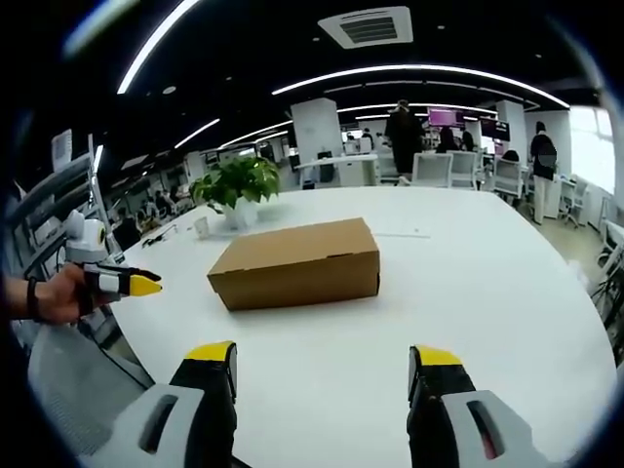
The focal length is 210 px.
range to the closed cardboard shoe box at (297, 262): 31.0 cm
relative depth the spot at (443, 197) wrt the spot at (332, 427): 62.4 cm
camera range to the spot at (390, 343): 25.5 cm
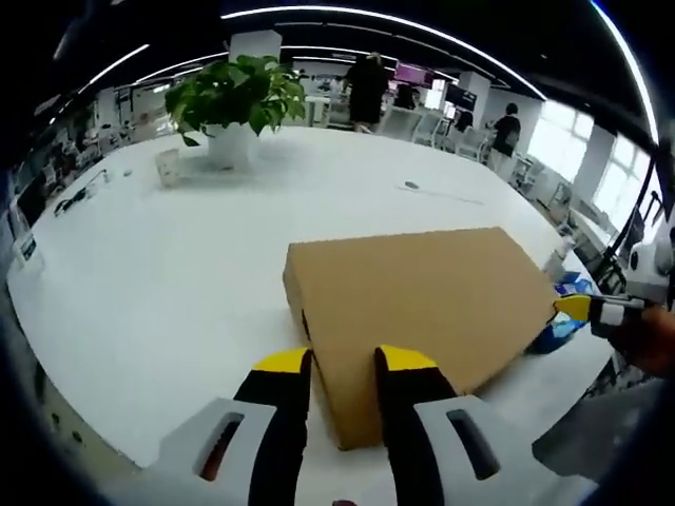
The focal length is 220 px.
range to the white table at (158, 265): 24.0 cm
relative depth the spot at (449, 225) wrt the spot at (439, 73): -424.4 cm
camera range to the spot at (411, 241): 19.4 cm
